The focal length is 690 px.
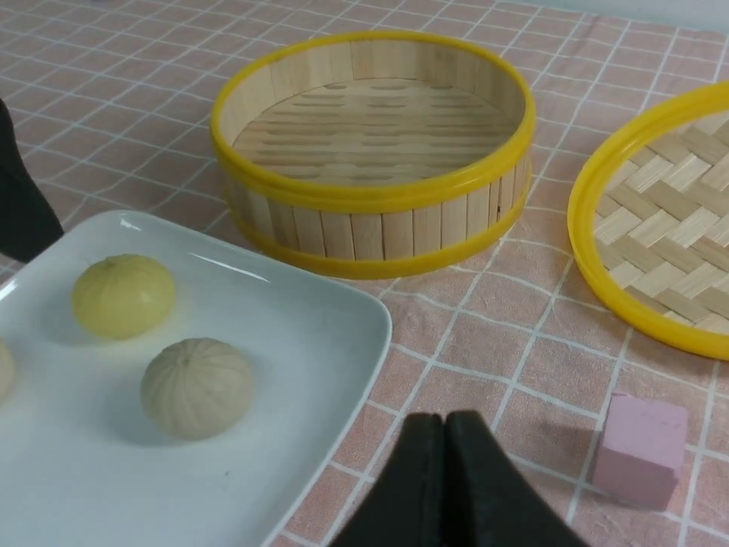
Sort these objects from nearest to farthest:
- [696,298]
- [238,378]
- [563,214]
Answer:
1. [238,378]
2. [696,298]
3. [563,214]

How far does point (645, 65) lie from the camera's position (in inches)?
24.62

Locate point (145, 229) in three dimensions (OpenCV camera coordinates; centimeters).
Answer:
(-14.5, -2.9, 47.2)

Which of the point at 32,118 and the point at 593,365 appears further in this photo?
the point at 32,118

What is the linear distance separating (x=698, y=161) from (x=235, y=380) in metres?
0.34

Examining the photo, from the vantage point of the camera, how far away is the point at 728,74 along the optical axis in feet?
1.98

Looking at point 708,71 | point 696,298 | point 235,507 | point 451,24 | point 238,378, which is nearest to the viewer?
point 235,507

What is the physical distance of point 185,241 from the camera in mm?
462

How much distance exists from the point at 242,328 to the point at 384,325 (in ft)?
0.30

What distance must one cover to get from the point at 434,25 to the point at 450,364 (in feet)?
1.47

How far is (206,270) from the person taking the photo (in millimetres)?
451

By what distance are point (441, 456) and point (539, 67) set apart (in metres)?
0.60

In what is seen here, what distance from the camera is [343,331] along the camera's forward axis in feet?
1.30

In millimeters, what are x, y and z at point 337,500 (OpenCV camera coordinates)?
(-13, 108, 328)

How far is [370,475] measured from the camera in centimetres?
33.5

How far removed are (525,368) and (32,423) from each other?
10.40 inches

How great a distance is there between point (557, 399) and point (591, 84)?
35.5 cm

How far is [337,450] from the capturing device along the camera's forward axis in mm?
347

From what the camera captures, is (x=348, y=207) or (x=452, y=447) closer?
(x=452, y=447)

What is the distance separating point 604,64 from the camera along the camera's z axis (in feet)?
2.08

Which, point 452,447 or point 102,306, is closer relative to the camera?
point 452,447

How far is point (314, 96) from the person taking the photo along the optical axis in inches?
22.12

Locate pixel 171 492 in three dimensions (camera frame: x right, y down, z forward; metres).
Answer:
(-0.092, 0.105, 0.337)
